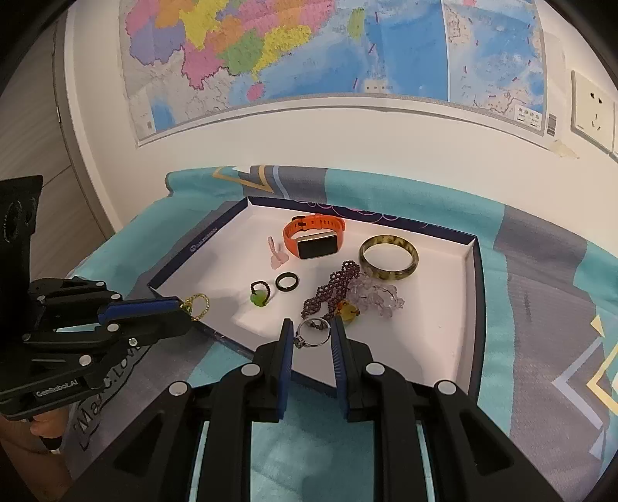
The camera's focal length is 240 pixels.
Check whether the distance from the camera to the orange watch located at column 314, row 239 exceeds 13 centimeters. Yep.
Check whether the distance from the camera to the spot at column 144, row 280 exceeds 60 centimeters. Nope.
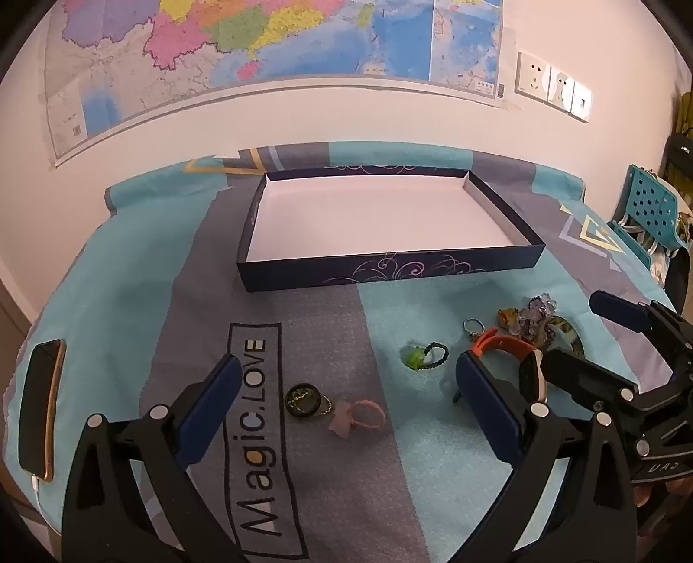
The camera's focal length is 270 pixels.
Check whether the distance from the camera to the spot at column 264, row 393 exceeds 32 centimeters. Nope.
Check whether the distance from the camera to the spot at column 194, row 263 exceeds 50 centimeters. Nope.
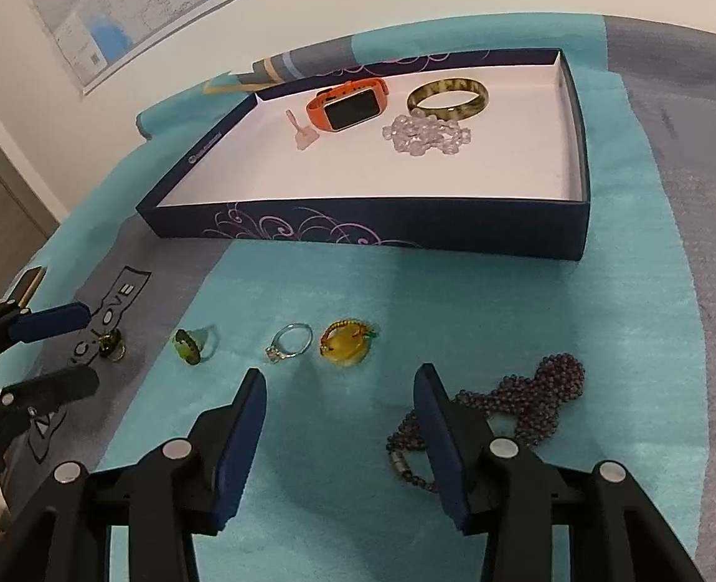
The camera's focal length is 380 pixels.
Check whether the distance from the camera to the orange watch located at column 350, row 105 exceeds 47 centimeters. Nope.
Check whether the distance from the camera to the dark round pendant located at column 110, row 344 exceeds 40 centimeters. Nope.
